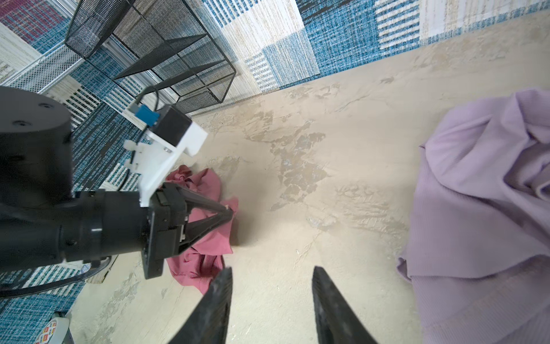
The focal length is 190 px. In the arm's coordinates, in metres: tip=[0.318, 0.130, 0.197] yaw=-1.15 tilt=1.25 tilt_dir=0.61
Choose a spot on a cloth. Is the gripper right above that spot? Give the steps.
Cloth: at (474, 259)
Where the gripper would land: (353, 320)
Offset right in the picture: about 0.109 m
Offset up in the picture: about 0.020 m
Picture right, in the arm's axes = (cos(yaw), sin(yaw)) = (cos(-1.15), sin(-1.15)) = (0.408, -0.913)
Picture up, in the arm's axes = (-sin(yaw), cos(yaw)) = (0.913, 0.408)
Move = offset right * picture right + offset up * picture up = 0.109 * (0.408, -0.913) + 0.020 * (0.913, 0.408) = (0.063, -0.091) m
Target = tip + move = (0.318, 0.130) + (0.063, -0.091) = (0.381, 0.039) m
Distance to move = sqrt(0.063^2 + (-0.091)^2) = 0.111 m
Lined up (within 0.02 m)? 0.111 >= 0.02, so no
